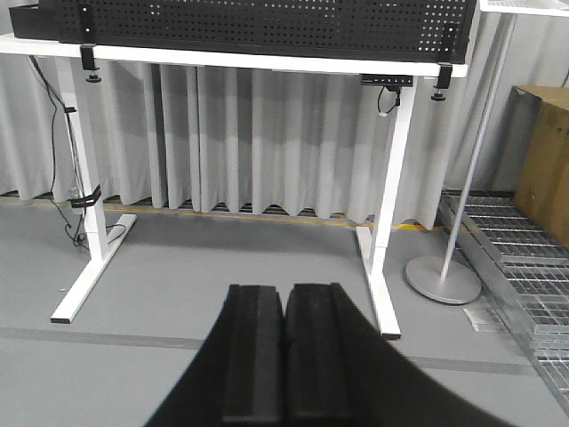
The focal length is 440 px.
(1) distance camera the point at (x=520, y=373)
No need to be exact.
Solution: The depth is 133 centimeters.
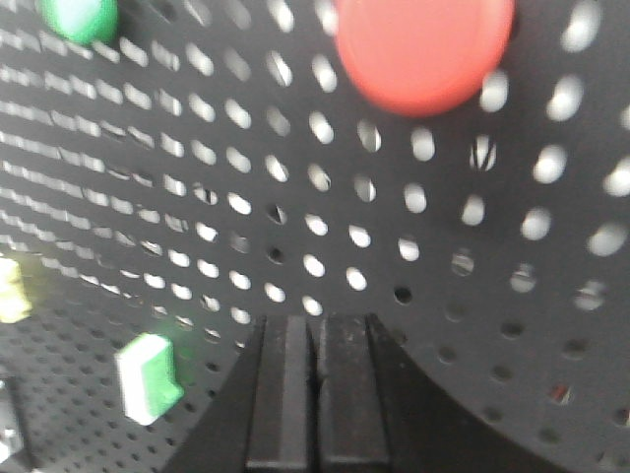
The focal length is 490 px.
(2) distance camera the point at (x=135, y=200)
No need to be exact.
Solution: The depth is 21 centimeters.
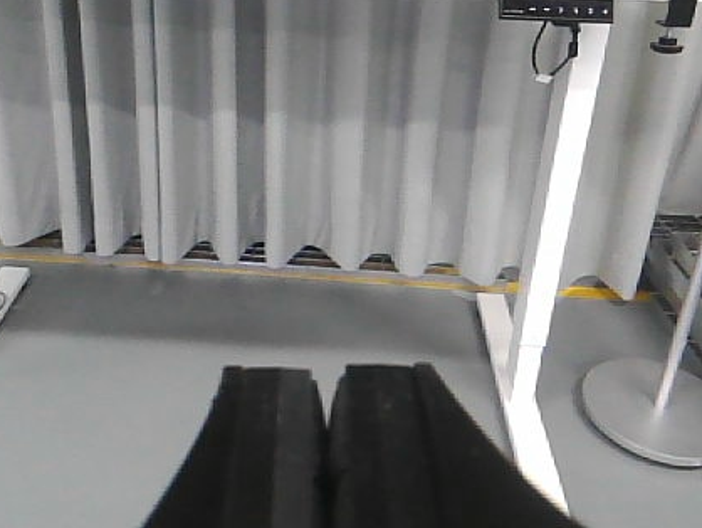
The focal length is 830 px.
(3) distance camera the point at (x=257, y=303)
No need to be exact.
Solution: The depth is 185 centimeters.
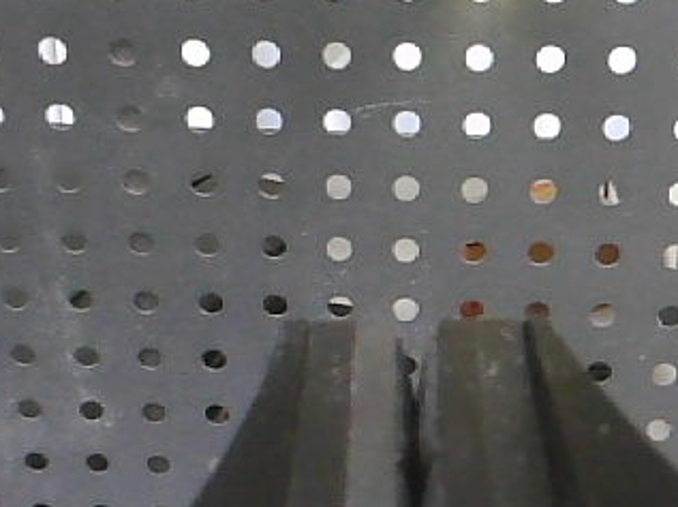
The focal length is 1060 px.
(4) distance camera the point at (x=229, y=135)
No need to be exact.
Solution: The depth is 25 centimeters.
